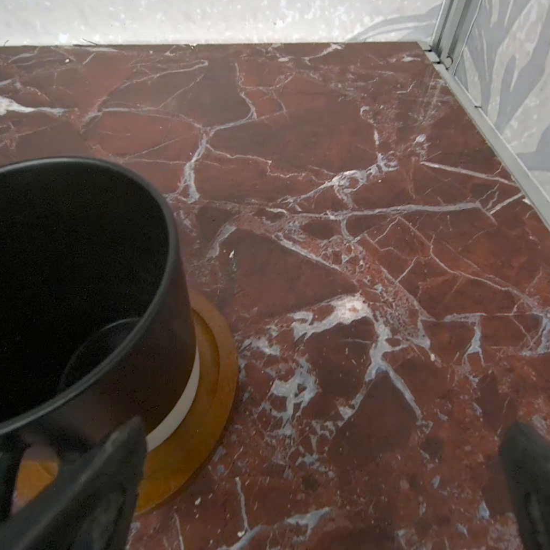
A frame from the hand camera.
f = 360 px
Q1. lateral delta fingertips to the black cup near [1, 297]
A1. Left 4.8 inches.

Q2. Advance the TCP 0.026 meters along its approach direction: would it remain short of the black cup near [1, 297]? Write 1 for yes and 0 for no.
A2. 1

